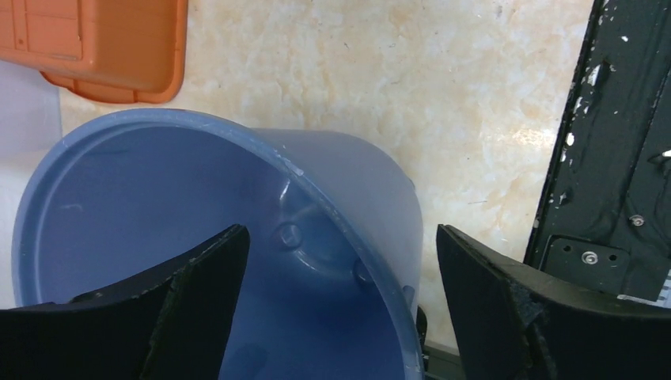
Prompt: How much approach distance remains between the fingertips and the orange bin located at x=104, y=47? Use mm. Answer in a sentence.
Response: I'd say 283 millimetres.

Prompt: Give the lateral move that would center the gripper on the orange bin located at x=104, y=47. Use mm. Tell me briefly.
Response: 265 millimetres left or so.

